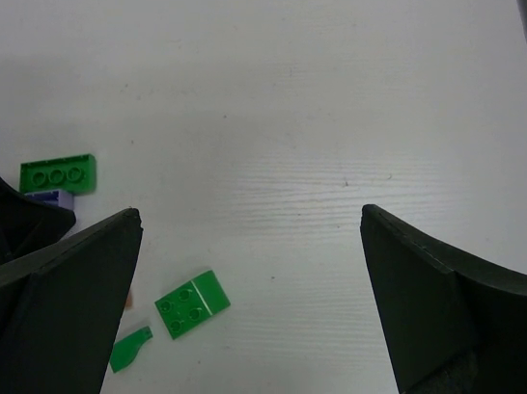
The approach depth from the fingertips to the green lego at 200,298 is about 0.027 m.
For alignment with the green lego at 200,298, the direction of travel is left.
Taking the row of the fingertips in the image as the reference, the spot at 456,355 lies below it.
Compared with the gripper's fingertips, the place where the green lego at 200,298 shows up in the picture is lower.
